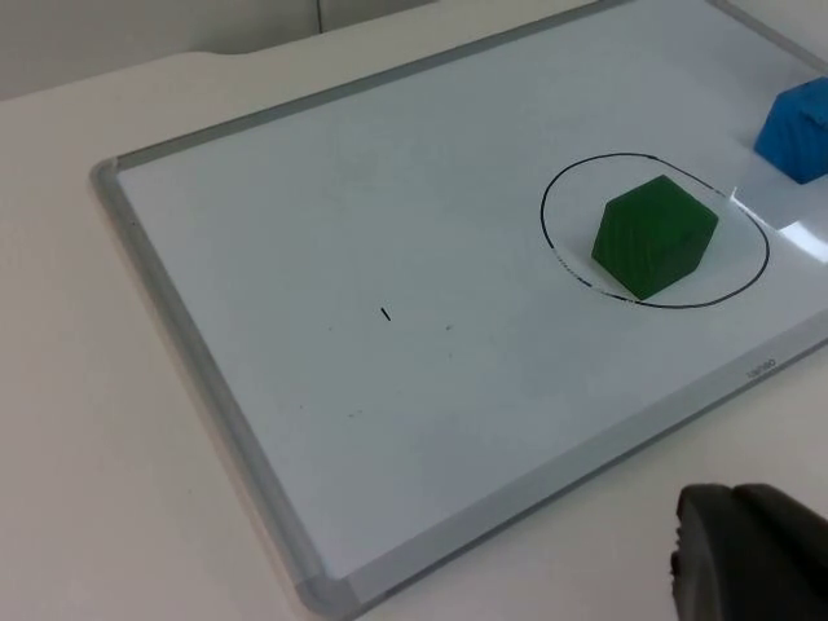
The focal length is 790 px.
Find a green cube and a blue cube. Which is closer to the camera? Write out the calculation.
Green cube: pixel (655, 237), depth ≈ 47.8 cm
Blue cube: pixel (796, 126), depth ≈ 57.0 cm
Depths: 47.8 < 57.0
Closer to the camera: green cube
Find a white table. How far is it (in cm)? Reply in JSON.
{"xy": [76, 427], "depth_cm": 45.1}
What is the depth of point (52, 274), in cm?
52.9
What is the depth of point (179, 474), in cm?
43.1
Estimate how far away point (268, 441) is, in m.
0.44
